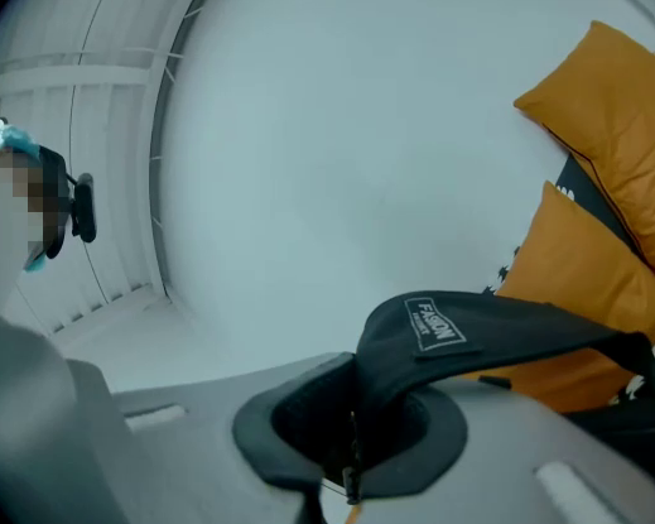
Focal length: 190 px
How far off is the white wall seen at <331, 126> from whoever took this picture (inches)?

It's roughly 19.5 in from the lens.

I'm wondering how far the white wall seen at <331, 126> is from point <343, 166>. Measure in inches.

Looks like 5.0 in.

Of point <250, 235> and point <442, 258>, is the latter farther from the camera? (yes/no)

No.

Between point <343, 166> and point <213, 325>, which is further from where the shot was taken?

The farther one is point <213, 325>.

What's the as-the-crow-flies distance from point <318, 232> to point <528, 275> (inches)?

Straight line: 22.7 in.

